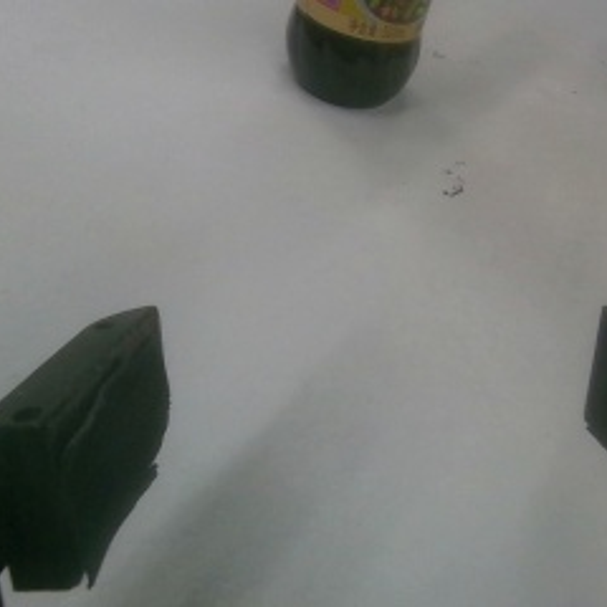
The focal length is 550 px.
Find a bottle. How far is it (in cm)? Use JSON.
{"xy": [352, 36], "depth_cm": 24.0}
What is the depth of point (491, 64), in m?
0.339
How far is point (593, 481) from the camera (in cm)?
16.9
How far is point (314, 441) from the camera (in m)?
0.159
